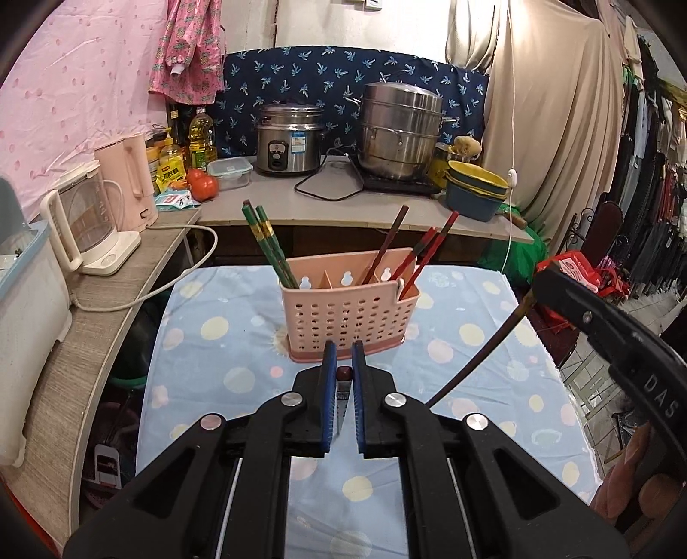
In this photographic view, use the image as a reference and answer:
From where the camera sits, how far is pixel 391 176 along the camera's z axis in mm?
829

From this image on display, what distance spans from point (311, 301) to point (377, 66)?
1077mm

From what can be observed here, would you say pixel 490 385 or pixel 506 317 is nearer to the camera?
pixel 490 385

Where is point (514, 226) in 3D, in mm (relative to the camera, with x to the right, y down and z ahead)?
(624, -191, 809)

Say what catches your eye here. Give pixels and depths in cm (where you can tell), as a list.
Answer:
- dotted blue tablecloth (215, 357): 36.5 cm
- counter (275, 202): 71.9 cm
- steel steamer pot (399, 131): 70.7 cm
- reddish-brown chopstick (344, 373)
- rice cooker (290, 138): 77.9 cm
- pink perforated utensil holder (350, 312): 32.7 cm

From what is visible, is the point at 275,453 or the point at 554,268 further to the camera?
the point at 554,268

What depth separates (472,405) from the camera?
330 millimetres

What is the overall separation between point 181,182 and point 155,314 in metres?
0.43

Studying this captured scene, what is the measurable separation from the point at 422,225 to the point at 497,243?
16.65 inches

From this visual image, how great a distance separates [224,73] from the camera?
2.593 feet

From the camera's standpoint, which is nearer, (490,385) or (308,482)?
(308,482)

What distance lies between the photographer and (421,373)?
0.38 metres

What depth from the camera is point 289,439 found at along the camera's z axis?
6.6 cm

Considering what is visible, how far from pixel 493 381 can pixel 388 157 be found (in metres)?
0.70

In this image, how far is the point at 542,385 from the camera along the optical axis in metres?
0.35

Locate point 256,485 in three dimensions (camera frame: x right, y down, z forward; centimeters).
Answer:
(-2.0, 4.6, 4.4)

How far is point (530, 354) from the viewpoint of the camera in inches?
15.84

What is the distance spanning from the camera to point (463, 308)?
1.619 feet
